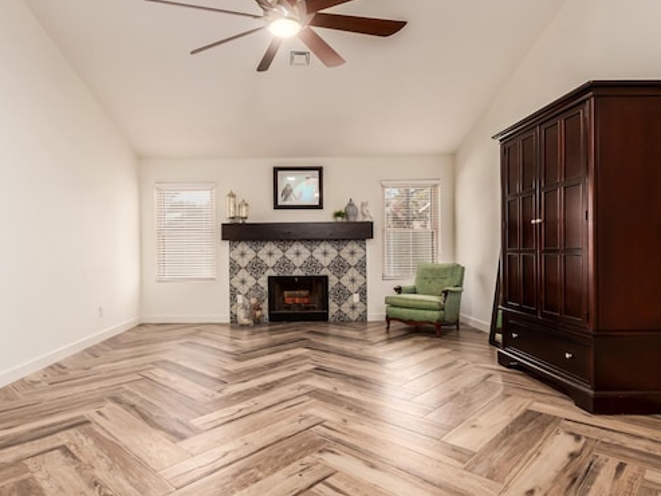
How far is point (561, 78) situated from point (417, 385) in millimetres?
3130

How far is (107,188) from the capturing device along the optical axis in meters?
4.72

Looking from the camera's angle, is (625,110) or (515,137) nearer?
(625,110)

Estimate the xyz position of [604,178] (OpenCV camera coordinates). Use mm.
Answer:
(1761, -449, 2740)

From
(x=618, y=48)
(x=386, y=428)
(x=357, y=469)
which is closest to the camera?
(x=357, y=469)

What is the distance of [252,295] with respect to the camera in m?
5.84

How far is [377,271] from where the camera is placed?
19.8 ft

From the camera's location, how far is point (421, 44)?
416 cm

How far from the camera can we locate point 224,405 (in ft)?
8.56

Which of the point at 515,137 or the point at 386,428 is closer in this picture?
the point at 386,428

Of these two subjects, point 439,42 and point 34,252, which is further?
point 439,42

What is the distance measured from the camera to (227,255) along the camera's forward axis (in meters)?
5.84

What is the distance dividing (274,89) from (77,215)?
8.67 ft

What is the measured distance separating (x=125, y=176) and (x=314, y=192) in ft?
8.87

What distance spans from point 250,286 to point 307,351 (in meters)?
2.08

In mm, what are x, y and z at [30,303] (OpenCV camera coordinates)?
(-2696, 499, 3296)

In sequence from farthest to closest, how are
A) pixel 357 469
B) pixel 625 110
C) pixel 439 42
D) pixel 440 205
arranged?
pixel 440 205 > pixel 439 42 > pixel 625 110 > pixel 357 469

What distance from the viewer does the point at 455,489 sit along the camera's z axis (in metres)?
1.75

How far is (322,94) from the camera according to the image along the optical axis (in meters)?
4.79

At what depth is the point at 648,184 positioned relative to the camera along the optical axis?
9.04 ft

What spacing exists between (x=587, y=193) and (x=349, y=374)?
7.13 feet

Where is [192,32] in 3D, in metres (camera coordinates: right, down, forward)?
(-1.38, -2.13, 3.79)

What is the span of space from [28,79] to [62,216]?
1283mm
